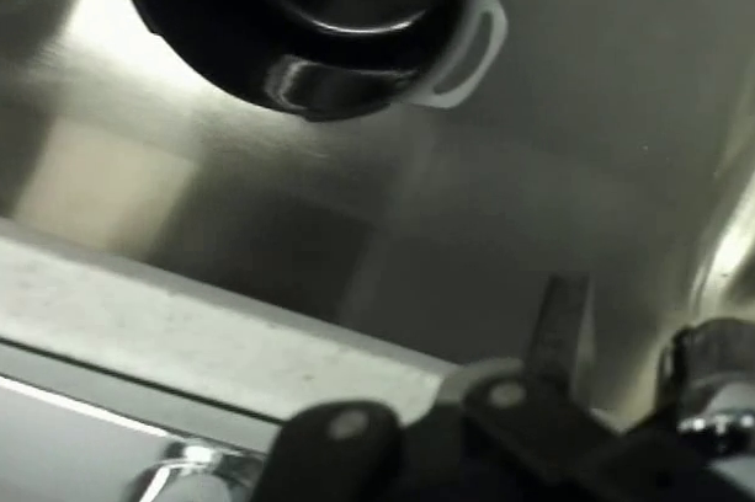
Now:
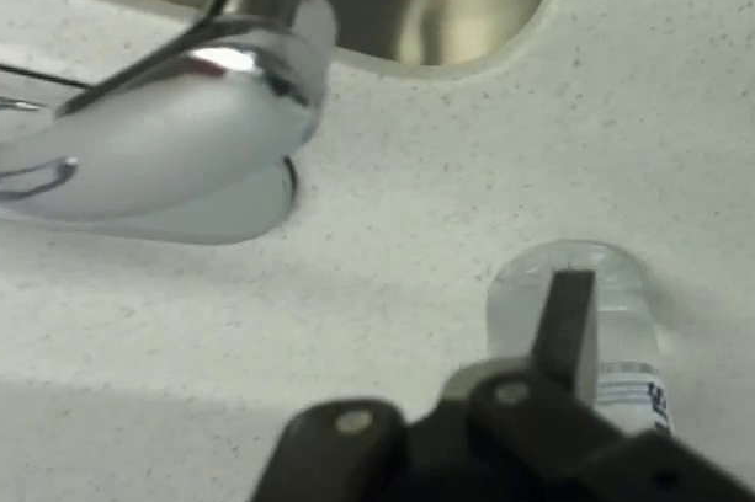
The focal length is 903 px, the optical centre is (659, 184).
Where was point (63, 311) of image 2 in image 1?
out of view
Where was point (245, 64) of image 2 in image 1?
out of view
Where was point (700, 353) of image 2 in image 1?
out of view
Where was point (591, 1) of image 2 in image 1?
out of view
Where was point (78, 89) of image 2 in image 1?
hidden
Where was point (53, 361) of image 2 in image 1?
out of view
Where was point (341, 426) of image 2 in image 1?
on the gripper
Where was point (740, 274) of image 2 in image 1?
out of view
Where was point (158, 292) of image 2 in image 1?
out of view
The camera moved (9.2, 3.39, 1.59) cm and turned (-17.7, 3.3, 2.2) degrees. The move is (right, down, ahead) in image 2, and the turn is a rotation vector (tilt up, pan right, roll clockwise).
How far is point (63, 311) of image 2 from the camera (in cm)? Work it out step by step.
In image 1: out of view, so can't triangulate
Estimated depth ≈ 37.7 cm
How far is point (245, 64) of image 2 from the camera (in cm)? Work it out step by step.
In image 1: out of view, so can't triangulate
Estimated depth ≈ 14.3 cm
